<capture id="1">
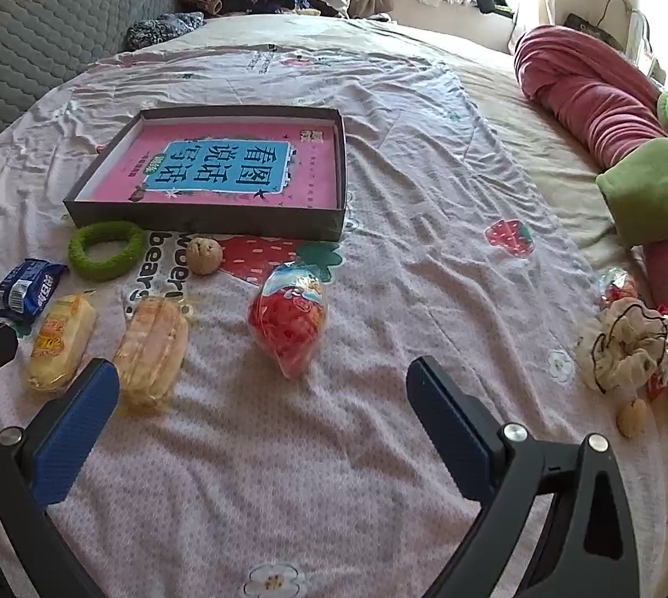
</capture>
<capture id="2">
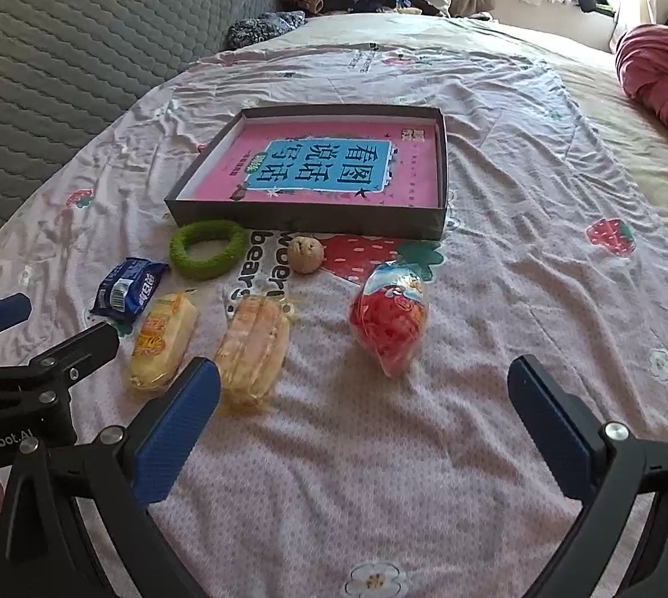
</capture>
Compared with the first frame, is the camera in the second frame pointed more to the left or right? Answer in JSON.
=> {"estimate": "left"}
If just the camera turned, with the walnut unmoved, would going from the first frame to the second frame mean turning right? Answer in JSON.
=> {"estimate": "no"}
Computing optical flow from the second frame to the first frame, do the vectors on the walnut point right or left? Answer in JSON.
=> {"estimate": "left"}
